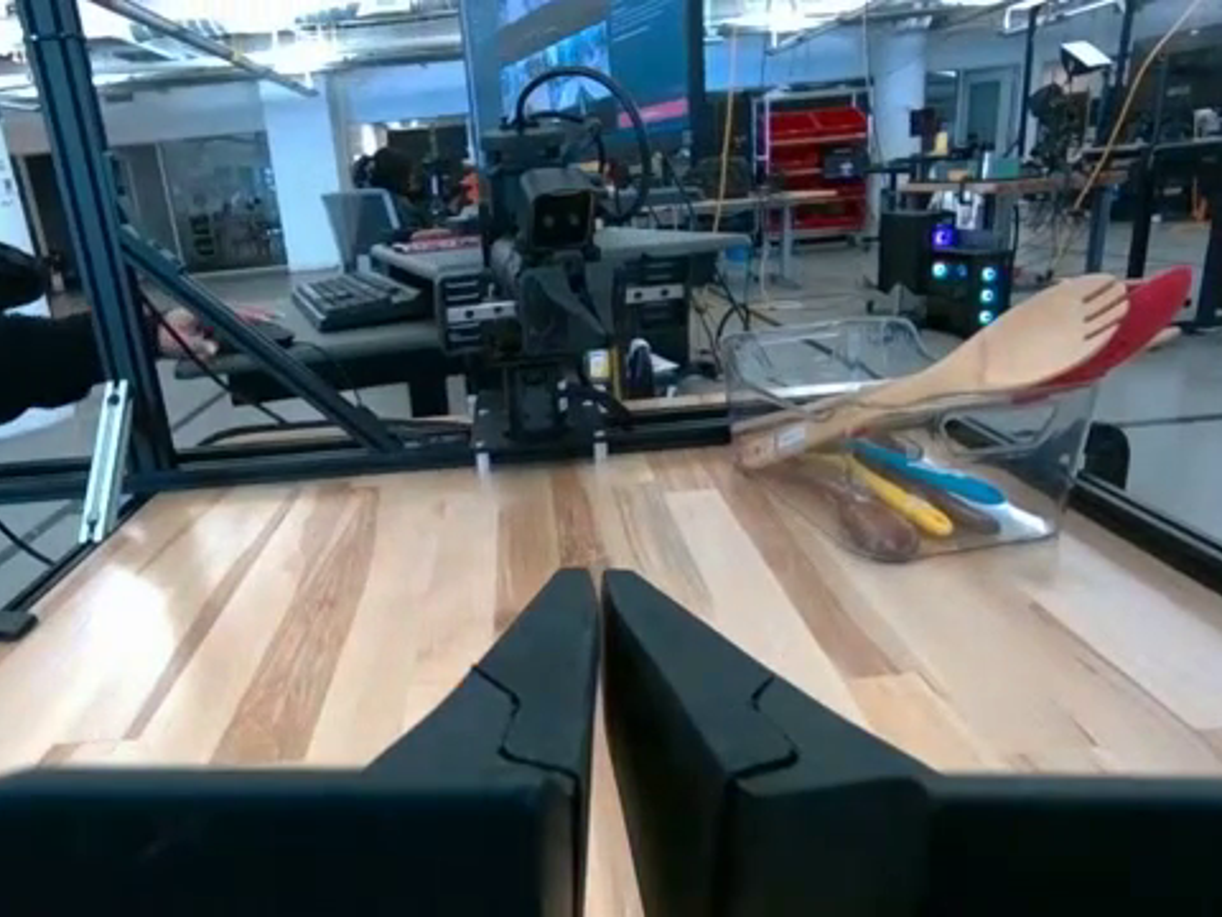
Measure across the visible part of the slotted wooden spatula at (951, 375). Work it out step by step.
True span: about 29.5 cm
Edge pixels: (748, 465), (1126, 299)
Apparent span = sqrt((1126 - 748)^2 + (465 - 299)^2) = 413 px
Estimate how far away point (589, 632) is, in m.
0.085
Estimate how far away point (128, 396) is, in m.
0.733
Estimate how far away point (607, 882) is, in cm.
30.7
